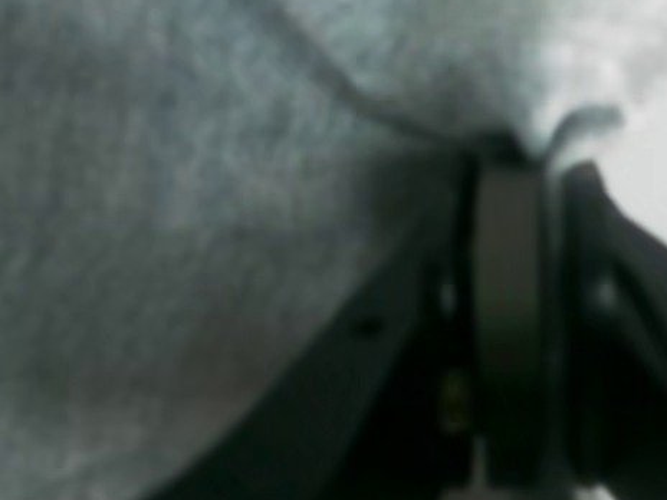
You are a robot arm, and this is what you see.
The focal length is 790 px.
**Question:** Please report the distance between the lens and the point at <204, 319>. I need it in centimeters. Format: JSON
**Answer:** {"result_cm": 13.0}

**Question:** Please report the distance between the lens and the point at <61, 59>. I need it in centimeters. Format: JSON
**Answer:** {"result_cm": 13.3}

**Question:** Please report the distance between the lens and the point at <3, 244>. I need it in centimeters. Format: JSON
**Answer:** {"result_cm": 13.5}

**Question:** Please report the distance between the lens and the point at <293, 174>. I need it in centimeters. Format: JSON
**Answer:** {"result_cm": 12.6}

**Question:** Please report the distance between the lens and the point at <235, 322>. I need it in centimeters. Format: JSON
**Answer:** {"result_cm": 12.9}

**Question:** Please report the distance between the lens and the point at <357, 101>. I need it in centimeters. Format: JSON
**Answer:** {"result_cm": 12.3}

